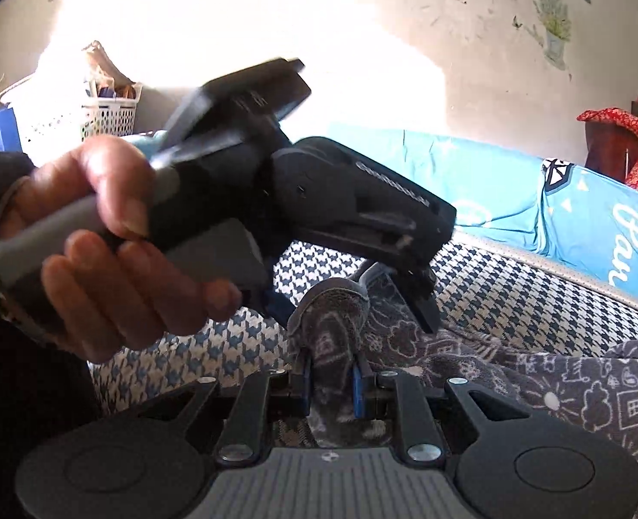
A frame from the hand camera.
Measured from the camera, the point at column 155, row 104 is 33 in away.
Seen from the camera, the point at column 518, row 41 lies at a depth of 37 in.
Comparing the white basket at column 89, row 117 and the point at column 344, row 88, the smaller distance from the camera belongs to the white basket at column 89, row 117.
